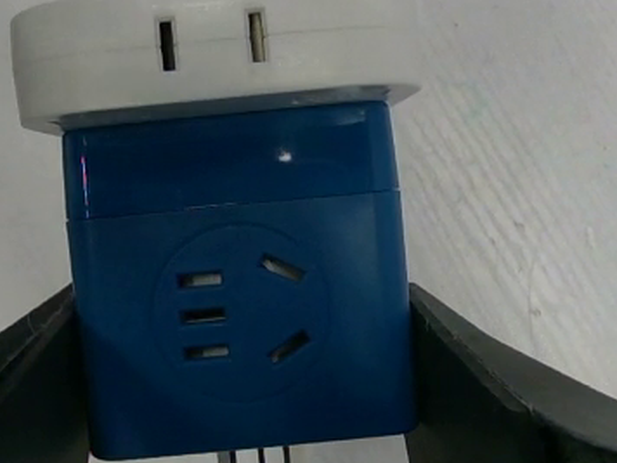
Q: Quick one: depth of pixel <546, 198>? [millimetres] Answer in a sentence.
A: Pixel <546, 198> has a depth from the camera of 232 mm.
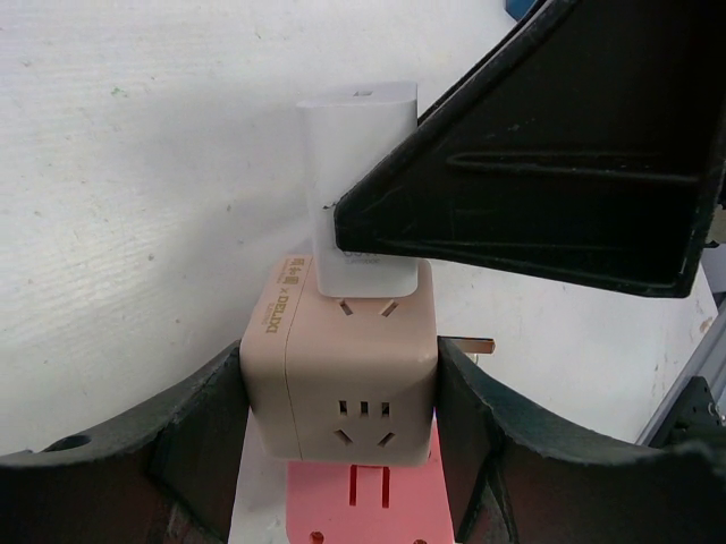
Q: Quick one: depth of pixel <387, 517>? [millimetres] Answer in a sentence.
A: Pixel <387, 517> has a depth from the camera of 165 mm.
